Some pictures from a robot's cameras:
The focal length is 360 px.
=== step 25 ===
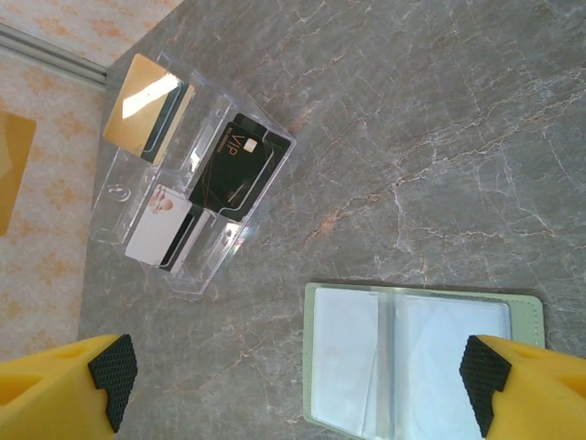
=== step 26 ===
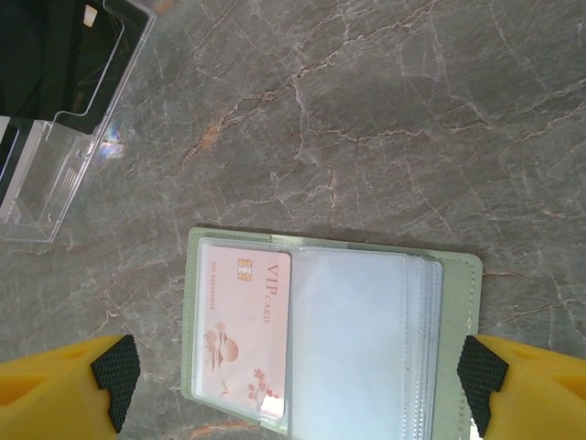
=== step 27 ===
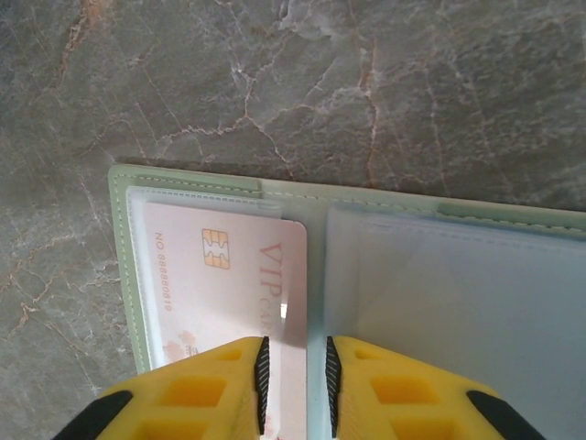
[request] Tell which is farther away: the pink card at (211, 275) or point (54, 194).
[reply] point (54, 194)
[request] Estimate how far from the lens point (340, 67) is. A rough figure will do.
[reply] 8 cm
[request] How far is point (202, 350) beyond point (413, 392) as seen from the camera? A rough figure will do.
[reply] 5 cm
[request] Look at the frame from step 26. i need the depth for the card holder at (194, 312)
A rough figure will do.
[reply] 21 cm
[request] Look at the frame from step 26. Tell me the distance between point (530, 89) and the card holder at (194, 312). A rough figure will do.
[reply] 20 cm
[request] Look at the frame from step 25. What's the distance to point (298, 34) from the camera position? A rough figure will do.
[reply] 34 cm
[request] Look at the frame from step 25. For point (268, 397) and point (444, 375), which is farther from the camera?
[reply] point (268, 397)
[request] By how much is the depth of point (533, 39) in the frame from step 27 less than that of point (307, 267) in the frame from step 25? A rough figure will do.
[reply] 23 cm
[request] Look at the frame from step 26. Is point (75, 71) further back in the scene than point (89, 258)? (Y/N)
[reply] N
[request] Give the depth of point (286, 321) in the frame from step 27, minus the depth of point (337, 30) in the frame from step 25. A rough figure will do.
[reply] -21 cm
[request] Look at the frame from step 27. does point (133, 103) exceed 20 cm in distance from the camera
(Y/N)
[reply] N
